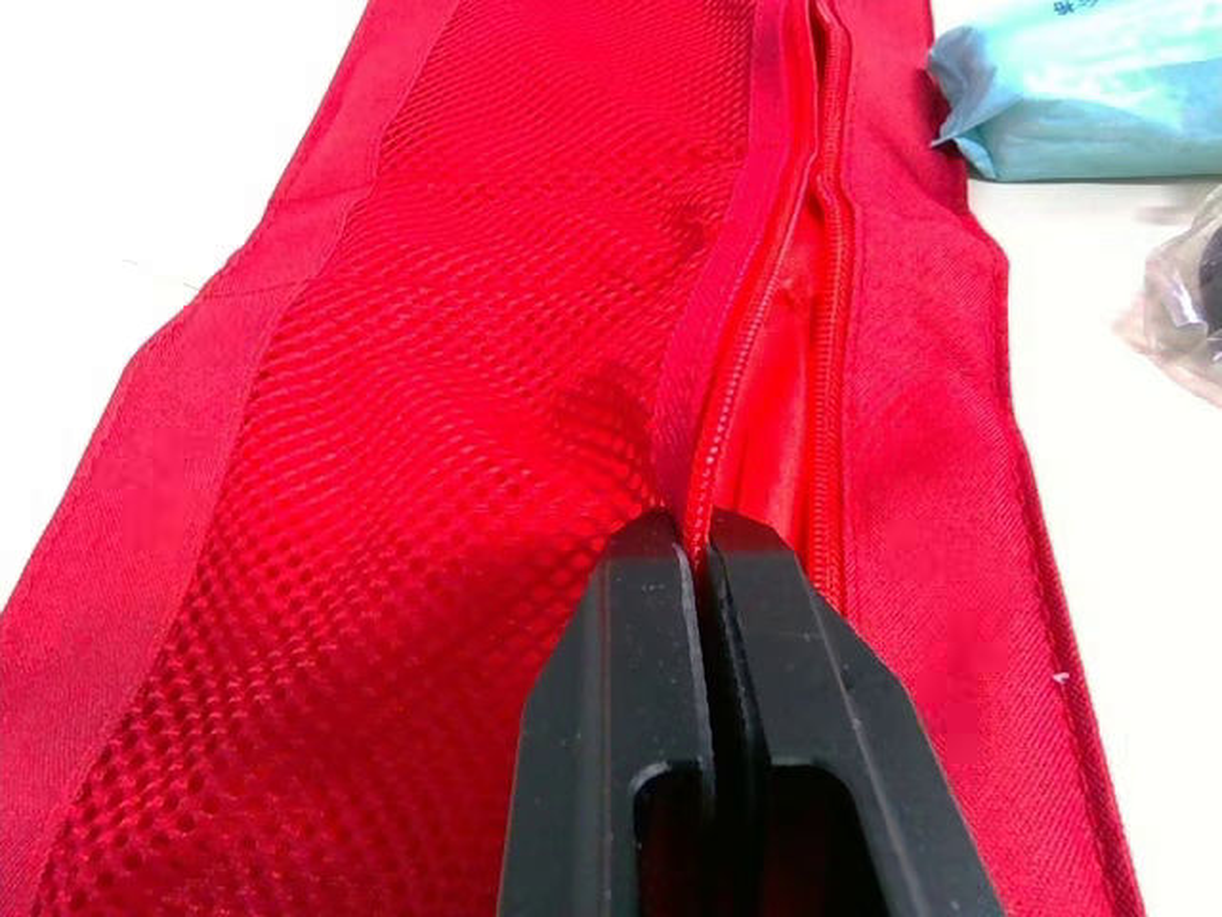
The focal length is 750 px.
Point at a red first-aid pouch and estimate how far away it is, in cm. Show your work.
Position in the image: (587, 266)
Edges: (83, 458), (1026, 458)
Apparent size = 1026 - 83 = 943 px
Real size ≈ 17.0 cm
Depth = focal length * real size / apparent size = 750 * 17.0 / 943 = 13.5 cm
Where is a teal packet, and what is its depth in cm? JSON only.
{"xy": [1058, 86], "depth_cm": 16.6}
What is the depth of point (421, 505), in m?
0.112
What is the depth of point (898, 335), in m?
0.134
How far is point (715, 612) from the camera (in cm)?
7.0
